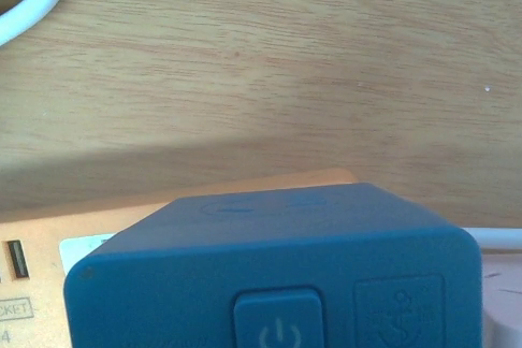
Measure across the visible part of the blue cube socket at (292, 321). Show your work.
Real size ~ 5.8 cm
Endpoints: (69, 321), (480, 321)
Size in pixels = 480 - 69 = 411 px
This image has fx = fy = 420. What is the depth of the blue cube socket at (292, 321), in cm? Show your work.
Depth = focal length * real size / size in pixels = 420 * 5.8 / 411 = 5.9 cm
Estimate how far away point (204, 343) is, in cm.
5.9
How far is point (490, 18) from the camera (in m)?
0.14
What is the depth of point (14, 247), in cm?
13.2
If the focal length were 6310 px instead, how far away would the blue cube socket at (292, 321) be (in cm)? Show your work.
Depth = focal length * real size / size in pixels = 6310 * 5.8 / 411 = 89.0 cm
